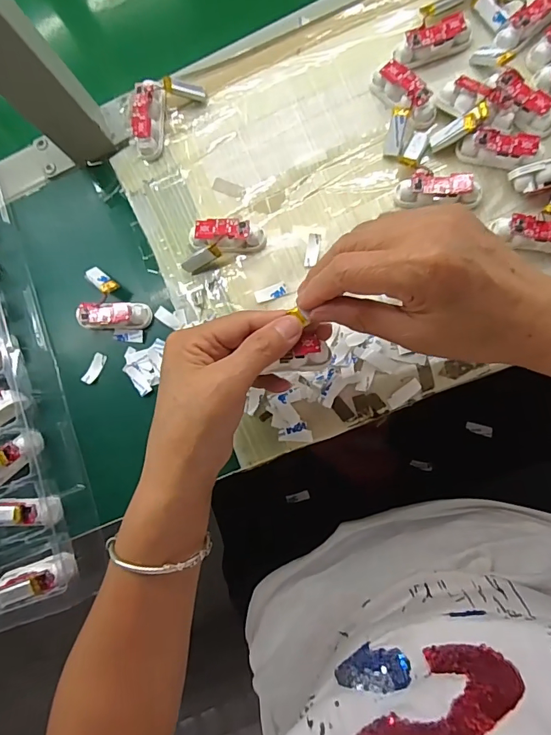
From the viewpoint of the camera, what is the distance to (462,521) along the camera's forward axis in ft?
1.295

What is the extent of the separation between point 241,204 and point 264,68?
0.121 meters

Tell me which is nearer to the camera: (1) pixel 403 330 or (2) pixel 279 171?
(1) pixel 403 330

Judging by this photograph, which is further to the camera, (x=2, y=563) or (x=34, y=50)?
(x=2, y=563)

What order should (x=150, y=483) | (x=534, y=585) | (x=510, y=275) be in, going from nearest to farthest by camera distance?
(x=510, y=275), (x=150, y=483), (x=534, y=585)

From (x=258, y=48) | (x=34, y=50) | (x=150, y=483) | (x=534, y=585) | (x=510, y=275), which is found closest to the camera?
(x=510, y=275)

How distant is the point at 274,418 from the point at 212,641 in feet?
2.206

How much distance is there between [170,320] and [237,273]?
0.224 feet

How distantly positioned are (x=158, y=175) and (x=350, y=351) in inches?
8.87

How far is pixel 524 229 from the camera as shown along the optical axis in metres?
0.312

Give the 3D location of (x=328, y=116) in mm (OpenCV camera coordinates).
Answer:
(44, -208, 361)

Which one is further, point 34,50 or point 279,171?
point 279,171

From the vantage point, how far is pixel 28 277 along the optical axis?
1.262 ft

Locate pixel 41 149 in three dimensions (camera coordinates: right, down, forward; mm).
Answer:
(-212, -198, 395)

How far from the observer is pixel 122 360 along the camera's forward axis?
36.3cm

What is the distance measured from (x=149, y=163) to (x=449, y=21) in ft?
0.861

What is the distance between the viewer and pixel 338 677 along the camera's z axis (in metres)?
0.282

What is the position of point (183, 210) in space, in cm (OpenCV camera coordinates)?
(-7.8, -13.4, 37.1)

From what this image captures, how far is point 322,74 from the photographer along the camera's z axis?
365 millimetres

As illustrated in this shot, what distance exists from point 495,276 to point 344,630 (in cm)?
29.6

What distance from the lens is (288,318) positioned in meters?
0.263

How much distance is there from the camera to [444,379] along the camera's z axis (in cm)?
32.6

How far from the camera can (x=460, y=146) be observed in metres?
0.337
